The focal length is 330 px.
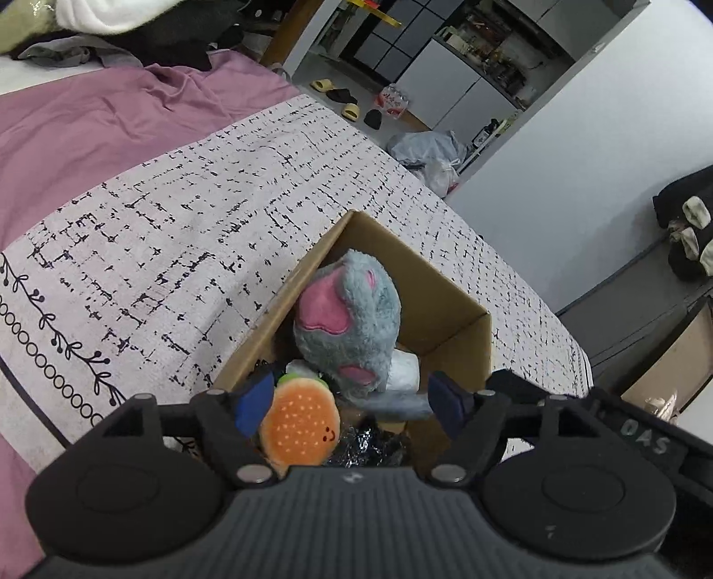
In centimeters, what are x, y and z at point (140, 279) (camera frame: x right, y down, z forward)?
(-16.9, -1.5, 22.6)

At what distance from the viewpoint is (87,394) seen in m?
0.159

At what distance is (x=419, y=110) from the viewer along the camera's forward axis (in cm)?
237.7

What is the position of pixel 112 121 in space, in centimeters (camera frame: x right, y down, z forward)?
(-30.1, -22.3, 29.2)

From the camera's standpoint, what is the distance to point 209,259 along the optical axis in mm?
262

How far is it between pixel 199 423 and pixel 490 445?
75 millimetres

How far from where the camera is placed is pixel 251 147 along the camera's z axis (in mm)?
415

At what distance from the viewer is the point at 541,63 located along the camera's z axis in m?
1.988

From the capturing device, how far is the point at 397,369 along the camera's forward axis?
264 millimetres

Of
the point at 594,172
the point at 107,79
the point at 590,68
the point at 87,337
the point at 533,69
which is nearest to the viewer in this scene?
the point at 87,337

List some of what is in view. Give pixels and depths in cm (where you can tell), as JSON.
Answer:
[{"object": "blue denim toy", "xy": [392, 403], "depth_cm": 22.3}, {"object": "brown cardboard box", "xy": [419, 263], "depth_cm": 27.4}, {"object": "purple sheet", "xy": [89, 112]}, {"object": "patterned bedspread", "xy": [156, 214], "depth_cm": 26.6}, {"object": "plush burger", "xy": [299, 428], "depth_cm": 17.7}]

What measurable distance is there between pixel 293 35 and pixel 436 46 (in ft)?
6.156

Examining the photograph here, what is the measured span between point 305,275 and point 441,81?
269.7 centimetres

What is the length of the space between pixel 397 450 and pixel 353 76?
3078 millimetres

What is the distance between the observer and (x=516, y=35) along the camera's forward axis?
76.80 inches

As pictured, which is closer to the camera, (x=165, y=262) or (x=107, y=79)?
(x=165, y=262)

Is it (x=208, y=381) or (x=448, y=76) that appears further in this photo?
(x=448, y=76)

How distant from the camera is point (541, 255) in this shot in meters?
1.531
